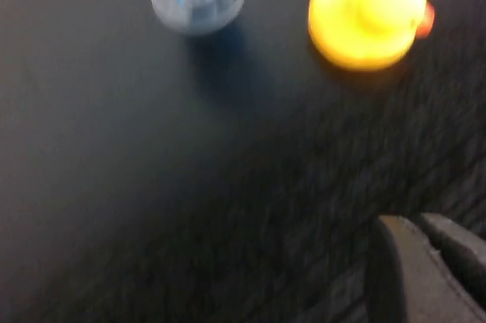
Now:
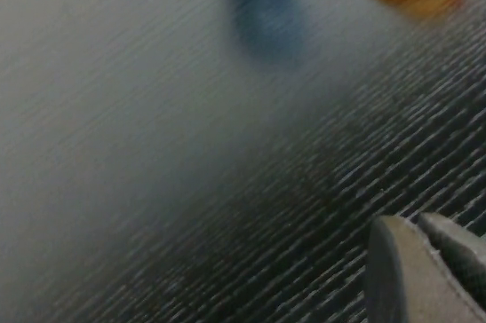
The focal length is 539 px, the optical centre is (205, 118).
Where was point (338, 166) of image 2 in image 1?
[290, 242]
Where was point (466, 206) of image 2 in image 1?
hidden
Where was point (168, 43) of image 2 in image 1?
[129, 115]
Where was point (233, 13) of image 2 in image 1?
[191, 86]
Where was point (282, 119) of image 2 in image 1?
[238, 194]
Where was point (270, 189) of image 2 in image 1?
[227, 264]
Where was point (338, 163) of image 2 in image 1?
[289, 239]
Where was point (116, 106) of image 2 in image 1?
[79, 177]
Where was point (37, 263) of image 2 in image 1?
out of view
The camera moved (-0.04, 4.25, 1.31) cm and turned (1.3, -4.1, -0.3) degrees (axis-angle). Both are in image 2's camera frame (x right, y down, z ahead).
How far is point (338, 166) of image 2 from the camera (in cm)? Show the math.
Match in image 1: (290, 242)
Lens distortion: small
With the camera's turn undone = (290, 242) rotated by (-1.3, 4.1, 0.3) degrees = (330, 257)
Shift in y = 257 - 166 = 91 px
Pixels from centre = 257 - 118 = 139 px
Depth = (focal length * move down - pixels from centre * move ahead) / shift = (539 * 4.25 - 139 * 1.31) / 91 = (2290.75 - 182.09) / 91 = 2108.66 / 91 = 23.2 cm
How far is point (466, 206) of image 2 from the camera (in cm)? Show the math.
Match in image 1: hidden, so can't triangulate
Estimated depth ~ 21.5 cm
